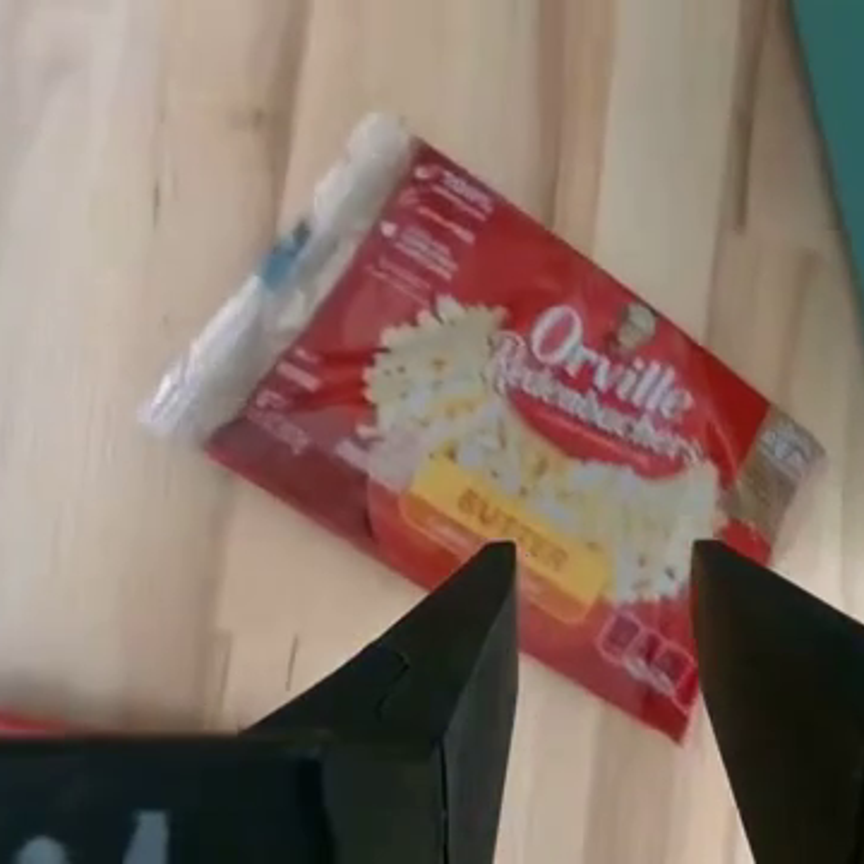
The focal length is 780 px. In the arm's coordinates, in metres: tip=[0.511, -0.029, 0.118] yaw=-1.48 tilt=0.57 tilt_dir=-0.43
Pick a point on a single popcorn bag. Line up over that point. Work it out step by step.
Single popcorn bag: at (495, 462)
Spot straight below the gripper: (451, 551)
Error right in the picture: about 0.009 m
Error up in the picture: about 0.025 m
Picture right, in the arm's axes = (cos(yaw), sin(yaw)) = (cos(-1.48), sin(-1.48)) = (0.091, -0.996)
Picture up, in the arm's axes = (-sin(yaw), cos(yaw)) = (0.996, 0.091)
Move = error right * picture right + error up * picture up = 0.009 * (0.091, -0.996) + 0.025 * (0.996, 0.091) = (0.026, -0.007) m
Target = tip + move = (0.511, -0.029) + (0.026, -0.007) = (0.537, -0.036) m
Length of the move = sqrt(0.026^2 + (-0.007)^2) = 0.027 m
Lined up before the move (within 0.02 m)? 0.027 >= 0.02, so no
